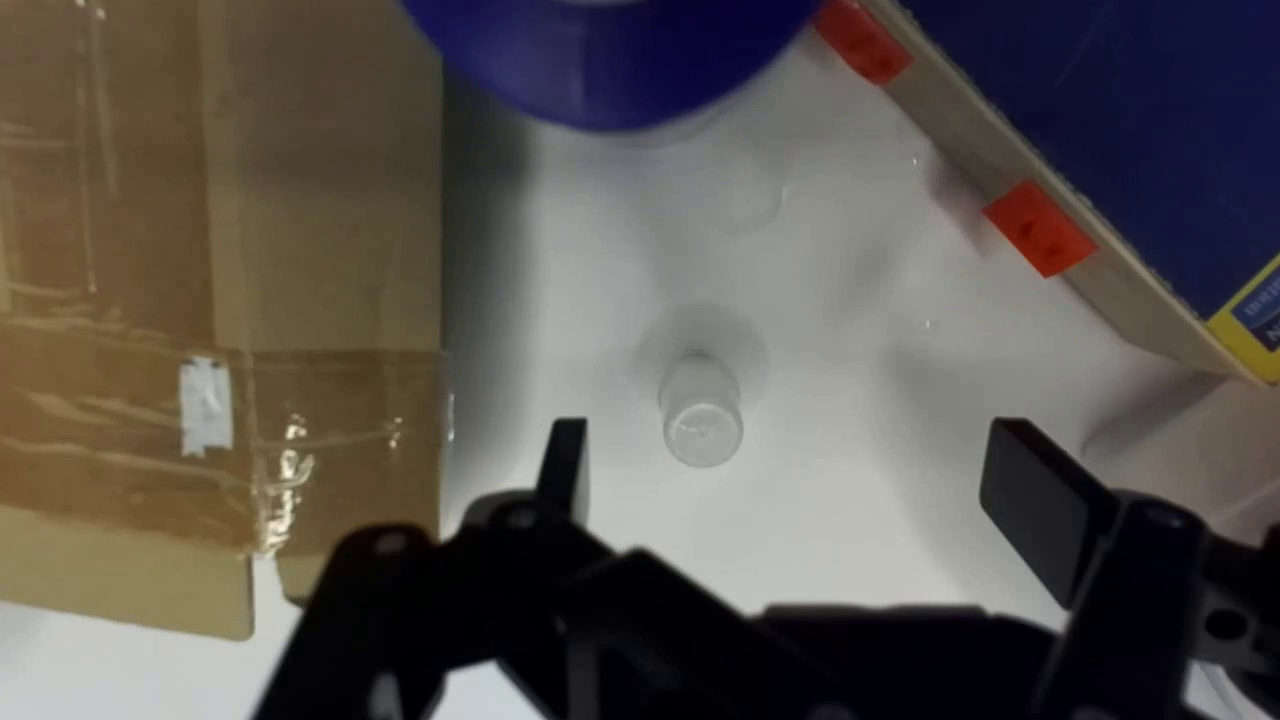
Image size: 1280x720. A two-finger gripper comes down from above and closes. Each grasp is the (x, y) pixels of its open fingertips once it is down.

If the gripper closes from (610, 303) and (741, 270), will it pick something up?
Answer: No

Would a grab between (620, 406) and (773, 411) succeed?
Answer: Yes

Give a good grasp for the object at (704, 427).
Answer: [[625, 418], [772, 393]]

